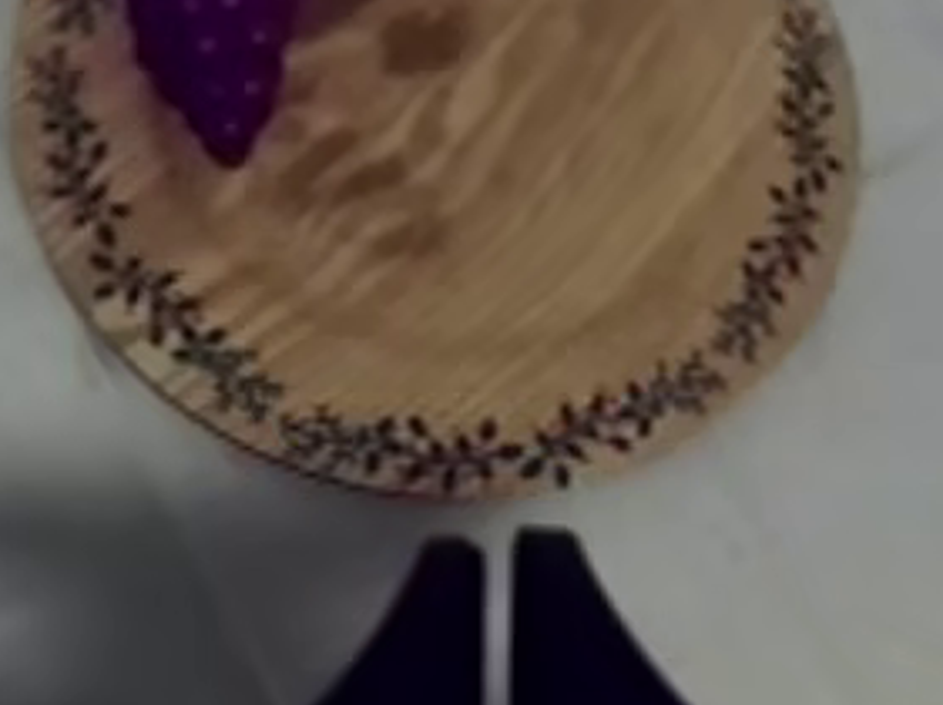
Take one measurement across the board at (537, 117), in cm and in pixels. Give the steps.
Actual size ≈ 30.1 cm
Edges: (15, 117), (854, 117)
Size in the image = 854 − 15 = 839 px
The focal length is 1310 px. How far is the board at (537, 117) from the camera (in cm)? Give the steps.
Depth = focal length × actual size / size in the image = 1310 × 30.1 / 839 = 47.0 cm
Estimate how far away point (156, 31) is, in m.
0.410
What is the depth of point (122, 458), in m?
0.390
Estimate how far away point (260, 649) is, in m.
0.380
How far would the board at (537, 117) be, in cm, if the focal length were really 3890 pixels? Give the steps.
Depth = focal length × actual size / size in the image = 3890 × 30.1 / 839 = 139.6 cm
